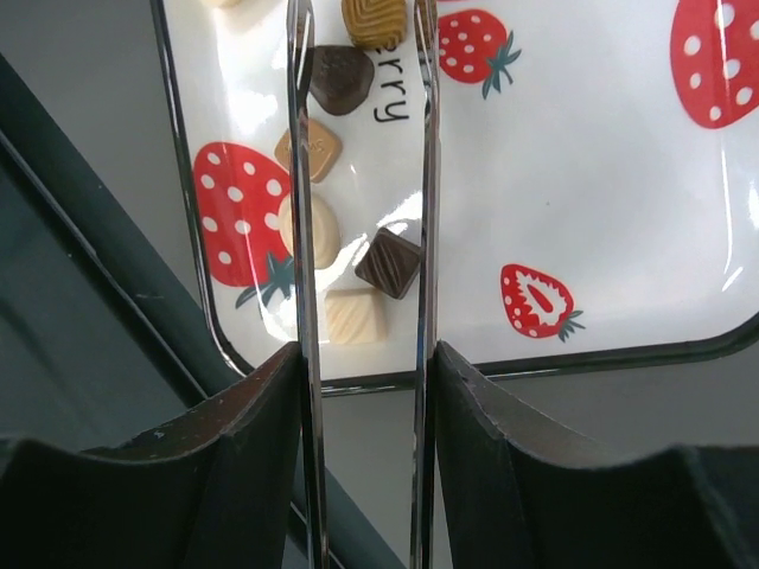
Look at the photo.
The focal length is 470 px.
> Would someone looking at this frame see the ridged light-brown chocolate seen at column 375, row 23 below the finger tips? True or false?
False.
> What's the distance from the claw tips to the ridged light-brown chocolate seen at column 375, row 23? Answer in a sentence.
The gap from the gripper tips to the ridged light-brown chocolate seen at column 375, row 23 is around 0.143m.
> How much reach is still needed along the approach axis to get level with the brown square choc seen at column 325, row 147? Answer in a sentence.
The remaining forward travel before the fingers are even with the brown square choc seen at column 325, row 147 is 0.108m.
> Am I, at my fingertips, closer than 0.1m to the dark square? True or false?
true
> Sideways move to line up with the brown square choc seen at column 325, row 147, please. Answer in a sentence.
Measured sideways from the fingers, the position of the brown square choc seen at column 325, row 147 is 0.021m to the left.
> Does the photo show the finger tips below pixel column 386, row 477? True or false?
False.
